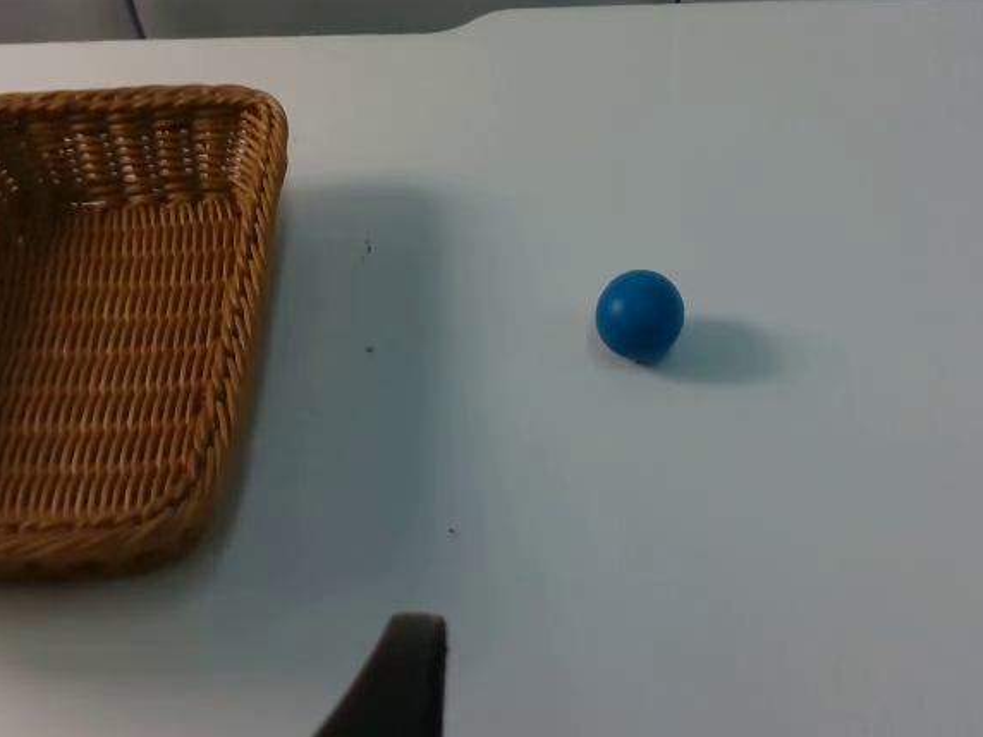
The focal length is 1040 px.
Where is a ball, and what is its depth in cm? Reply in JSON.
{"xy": [638, 315], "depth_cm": 49.6}
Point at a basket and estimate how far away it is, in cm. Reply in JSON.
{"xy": [102, 311], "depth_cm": 54.5}
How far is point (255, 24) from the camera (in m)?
0.784
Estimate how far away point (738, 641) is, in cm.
42.3
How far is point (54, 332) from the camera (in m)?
0.537
